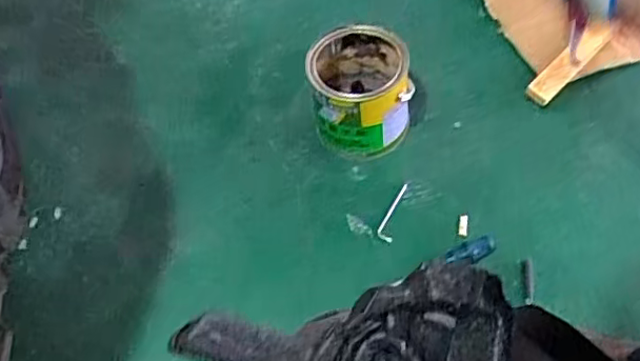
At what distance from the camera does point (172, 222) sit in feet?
3.535

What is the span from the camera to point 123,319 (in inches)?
39.31

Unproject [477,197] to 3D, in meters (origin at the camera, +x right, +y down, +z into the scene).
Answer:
(0.247, 0.026, 1.024)

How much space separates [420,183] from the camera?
3.443ft

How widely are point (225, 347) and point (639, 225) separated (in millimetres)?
835

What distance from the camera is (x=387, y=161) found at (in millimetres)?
1084

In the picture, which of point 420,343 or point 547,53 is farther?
point 547,53

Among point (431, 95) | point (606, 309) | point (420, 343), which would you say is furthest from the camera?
point (431, 95)

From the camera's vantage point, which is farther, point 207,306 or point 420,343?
point 207,306

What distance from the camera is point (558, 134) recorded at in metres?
1.067

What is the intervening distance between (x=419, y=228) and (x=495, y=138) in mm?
209

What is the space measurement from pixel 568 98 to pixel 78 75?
0.877 metres

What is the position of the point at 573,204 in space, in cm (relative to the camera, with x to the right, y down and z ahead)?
(39.3, 3.8, 100.6)

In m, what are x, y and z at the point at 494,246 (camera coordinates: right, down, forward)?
(0.257, 0.098, 0.961)

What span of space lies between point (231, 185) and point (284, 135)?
118mm

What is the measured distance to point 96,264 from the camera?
102.5cm

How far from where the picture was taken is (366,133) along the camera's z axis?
102.8 centimetres

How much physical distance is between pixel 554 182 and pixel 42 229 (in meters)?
0.819

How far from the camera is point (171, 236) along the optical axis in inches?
42.46

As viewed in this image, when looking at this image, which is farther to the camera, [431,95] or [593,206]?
[431,95]

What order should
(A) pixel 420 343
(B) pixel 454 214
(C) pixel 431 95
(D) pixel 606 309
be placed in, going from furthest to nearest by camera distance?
(C) pixel 431 95, (B) pixel 454 214, (D) pixel 606 309, (A) pixel 420 343

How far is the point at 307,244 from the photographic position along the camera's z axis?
1.008 meters

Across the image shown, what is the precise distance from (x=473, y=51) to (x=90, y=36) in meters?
0.763
